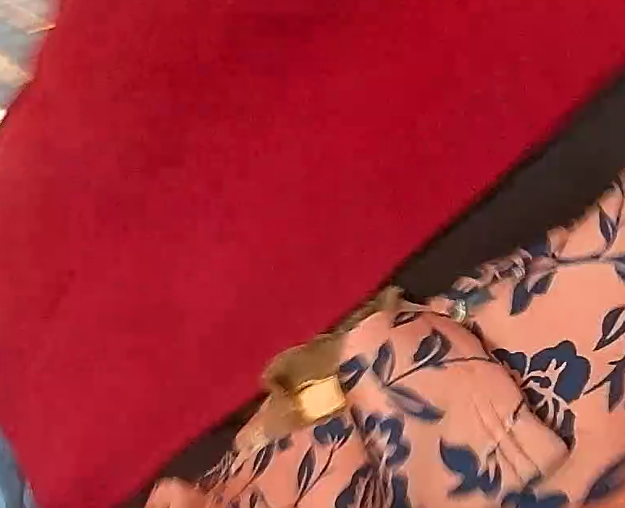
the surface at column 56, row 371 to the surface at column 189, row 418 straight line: 232 millimeters
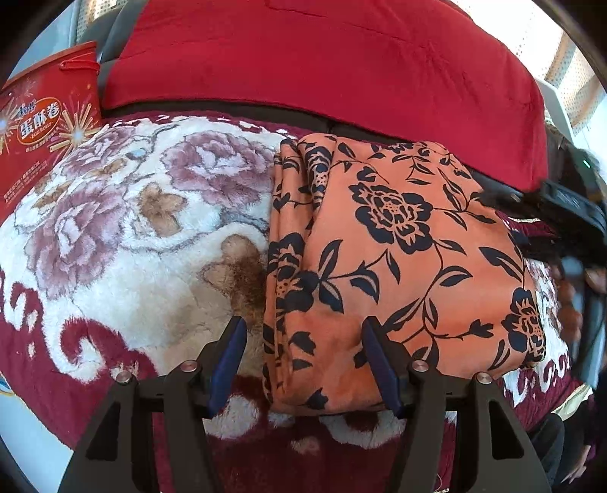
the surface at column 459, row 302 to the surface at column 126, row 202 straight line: 295 millimeters
